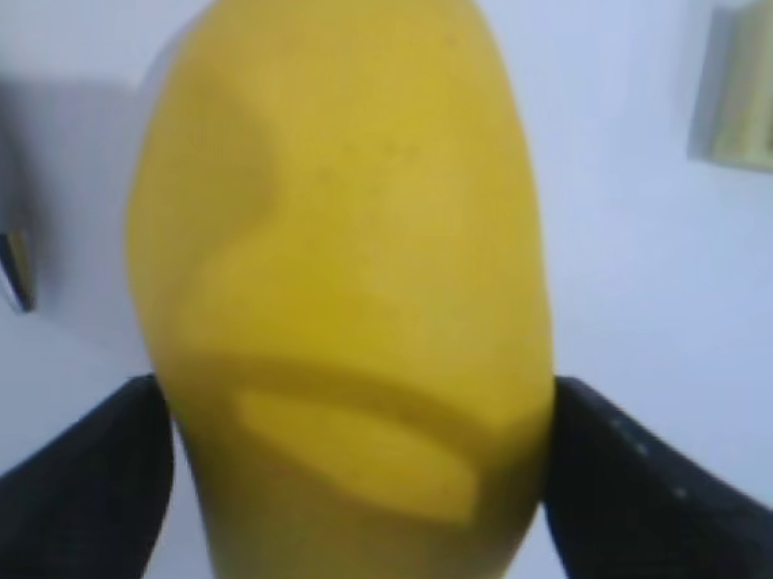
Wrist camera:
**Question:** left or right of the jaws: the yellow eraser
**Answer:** right

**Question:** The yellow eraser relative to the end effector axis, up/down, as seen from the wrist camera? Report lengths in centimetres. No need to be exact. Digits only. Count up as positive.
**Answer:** 5

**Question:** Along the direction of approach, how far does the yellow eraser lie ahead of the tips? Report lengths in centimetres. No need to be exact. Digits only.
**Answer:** 3

